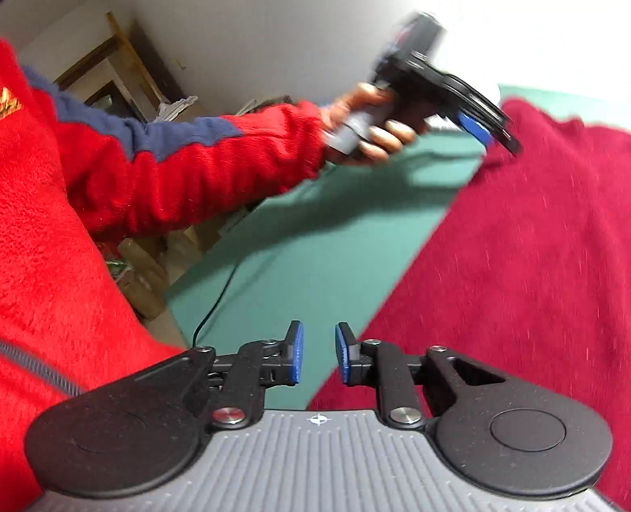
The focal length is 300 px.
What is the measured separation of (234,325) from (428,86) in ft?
1.224

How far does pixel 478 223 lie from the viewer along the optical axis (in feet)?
0.973

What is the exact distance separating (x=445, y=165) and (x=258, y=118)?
0.280 meters

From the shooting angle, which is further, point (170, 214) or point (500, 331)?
point (170, 214)

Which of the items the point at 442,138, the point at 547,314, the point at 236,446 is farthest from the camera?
the point at 442,138

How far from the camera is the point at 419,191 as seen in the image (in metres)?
0.401

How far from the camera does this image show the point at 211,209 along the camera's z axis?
1.138 ft

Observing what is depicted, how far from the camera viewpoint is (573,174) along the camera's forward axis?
24.2 centimetres

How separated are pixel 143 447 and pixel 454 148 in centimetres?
49.6

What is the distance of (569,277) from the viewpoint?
0.659ft

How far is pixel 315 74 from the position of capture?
0.833 m

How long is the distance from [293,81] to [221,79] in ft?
1.501

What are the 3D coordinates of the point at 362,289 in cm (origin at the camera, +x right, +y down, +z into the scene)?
(5.2, 3.7, 33.4)

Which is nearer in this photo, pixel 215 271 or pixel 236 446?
pixel 236 446

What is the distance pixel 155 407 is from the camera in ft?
0.180

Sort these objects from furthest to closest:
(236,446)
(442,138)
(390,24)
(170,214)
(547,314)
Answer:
(390,24) → (442,138) → (170,214) → (547,314) → (236,446)

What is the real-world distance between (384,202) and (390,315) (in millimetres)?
191

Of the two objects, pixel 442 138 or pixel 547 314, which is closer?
pixel 547 314

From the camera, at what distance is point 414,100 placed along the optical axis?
10.97 inches

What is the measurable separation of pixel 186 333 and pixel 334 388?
0.918 ft

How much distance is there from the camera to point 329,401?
25.6cm

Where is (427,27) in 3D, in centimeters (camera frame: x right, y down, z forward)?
(10.1, -21.1, 20.2)

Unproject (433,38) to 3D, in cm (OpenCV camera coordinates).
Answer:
(10.8, -20.4, 21.1)
